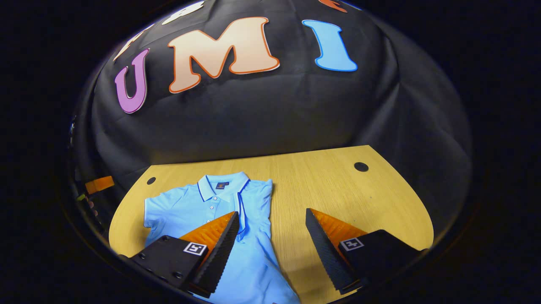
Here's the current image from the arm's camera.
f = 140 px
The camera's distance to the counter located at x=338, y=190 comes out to 12.9 in.
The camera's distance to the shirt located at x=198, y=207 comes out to 12.2 in.
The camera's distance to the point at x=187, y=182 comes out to 16.3 in.
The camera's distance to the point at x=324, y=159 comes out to 17.8 in.
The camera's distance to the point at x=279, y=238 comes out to 9.3 in.
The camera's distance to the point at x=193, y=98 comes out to 13.6 in.
